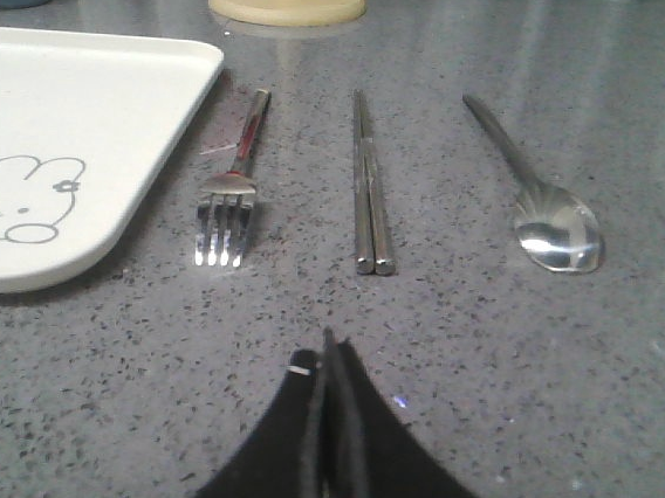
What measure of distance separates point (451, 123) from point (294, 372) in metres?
0.269

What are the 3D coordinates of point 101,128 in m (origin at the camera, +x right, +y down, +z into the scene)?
(-0.126, -0.066, 0.310)

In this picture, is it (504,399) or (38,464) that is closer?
(38,464)

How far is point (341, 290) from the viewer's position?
0.214m

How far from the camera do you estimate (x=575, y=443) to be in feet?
0.547

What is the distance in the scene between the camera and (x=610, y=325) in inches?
8.17

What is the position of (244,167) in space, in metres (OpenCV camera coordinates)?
(-0.044, -0.040, 0.283)

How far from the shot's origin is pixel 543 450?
6.47 inches

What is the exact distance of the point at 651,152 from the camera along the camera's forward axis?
32.3 cm

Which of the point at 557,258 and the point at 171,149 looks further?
the point at 171,149

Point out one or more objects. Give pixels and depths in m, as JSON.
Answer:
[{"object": "chopsticks", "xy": [369, 189], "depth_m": 0.269}, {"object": "spoon", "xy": [542, 196], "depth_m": 0.274}, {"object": "fork", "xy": [233, 189], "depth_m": 0.240}]

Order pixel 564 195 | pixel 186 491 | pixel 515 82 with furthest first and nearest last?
pixel 515 82 > pixel 564 195 > pixel 186 491

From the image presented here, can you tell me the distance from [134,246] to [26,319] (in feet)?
0.164

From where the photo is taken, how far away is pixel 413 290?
0.216 metres

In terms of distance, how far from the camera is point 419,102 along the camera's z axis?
368mm

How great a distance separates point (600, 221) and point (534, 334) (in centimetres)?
9.0

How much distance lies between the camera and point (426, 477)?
0.072m

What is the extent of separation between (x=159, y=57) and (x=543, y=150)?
0.262 m
